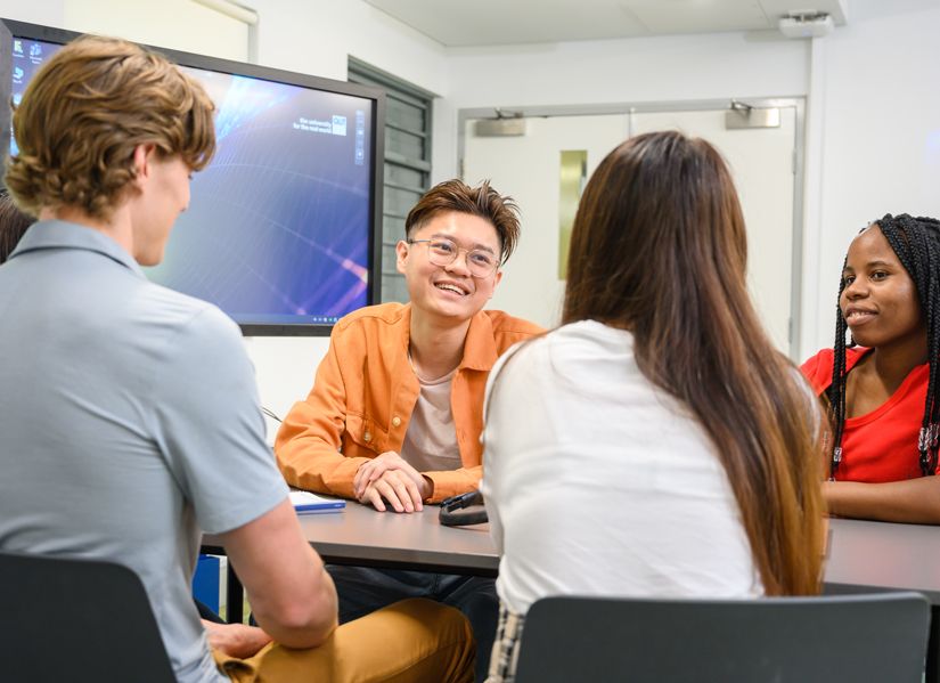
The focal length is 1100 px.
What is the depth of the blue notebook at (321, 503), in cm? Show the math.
Edges: (291, 502), (345, 502)
Actual size ~ 9.7 cm
Apparent size = 345 - 291 = 54 px
Distance = focal length * actual size / apparent size = 1100 * 9.7 / 54 = 197.6 cm
